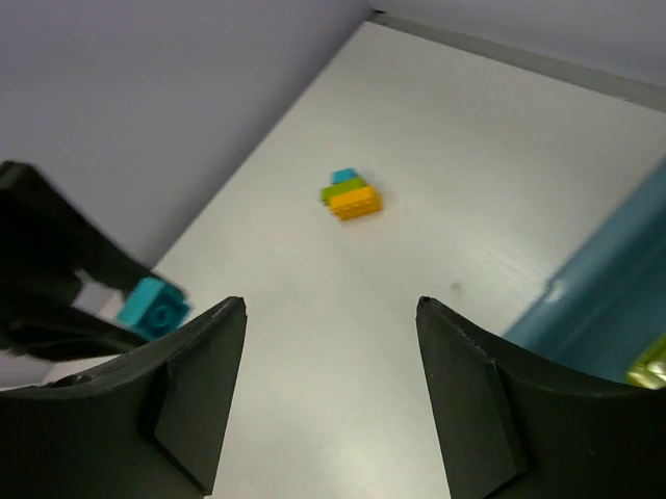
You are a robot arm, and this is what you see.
Does the small green brick located at (352, 184) lie left or right of the jaws? Answer: right
What's the forward offset of the small green brick located at (352, 184) from the fingertips along the tool axis in m? No need to be exact. Answer: 0.34
